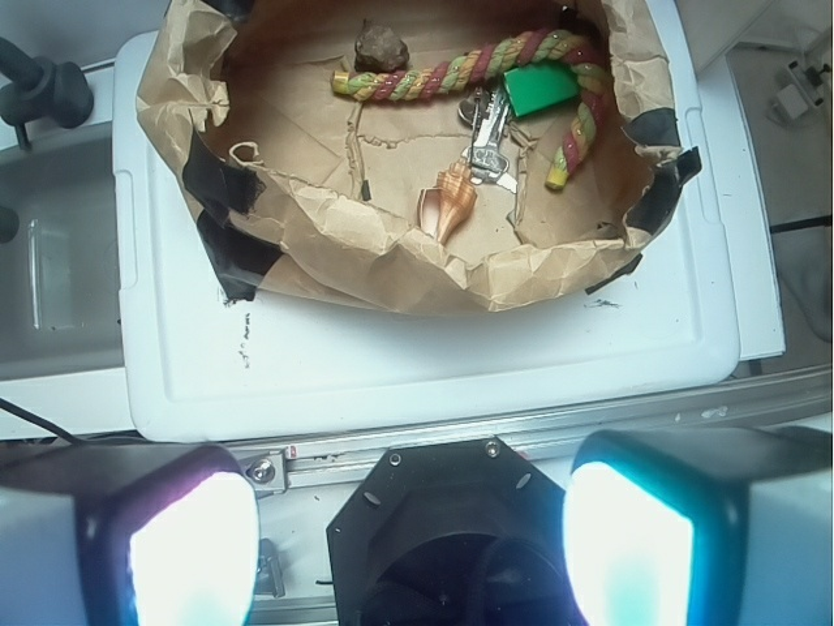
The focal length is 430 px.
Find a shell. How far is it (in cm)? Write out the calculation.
Position in the image: (447, 206)
Edge pixels: (434, 187), (468, 218)
Span in pixels = √((468 − 434)² + (218 − 187)²) = 46 px
Actual span ≈ 2.9 cm
Distance from the camera = focal length × actual span ÷ span in pixels = 430 × 2.9 ÷ 46 = 27.1 cm
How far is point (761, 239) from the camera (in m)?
0.284
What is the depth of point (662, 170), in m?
0.172
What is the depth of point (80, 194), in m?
0.312
